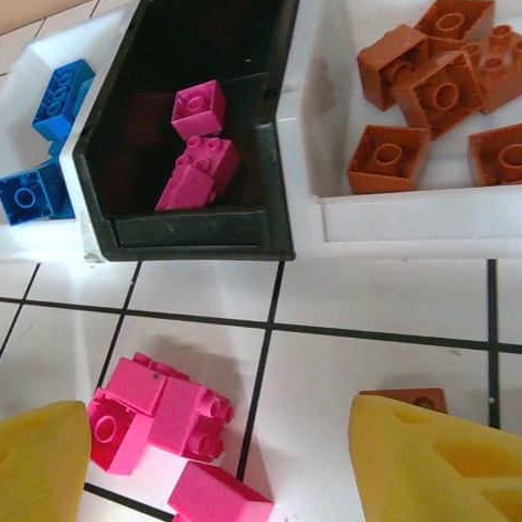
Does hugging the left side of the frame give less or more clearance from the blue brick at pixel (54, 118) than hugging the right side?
Less
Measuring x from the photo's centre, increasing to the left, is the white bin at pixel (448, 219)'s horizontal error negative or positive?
Negative
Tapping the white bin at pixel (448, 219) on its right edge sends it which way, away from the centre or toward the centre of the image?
Toward the centre
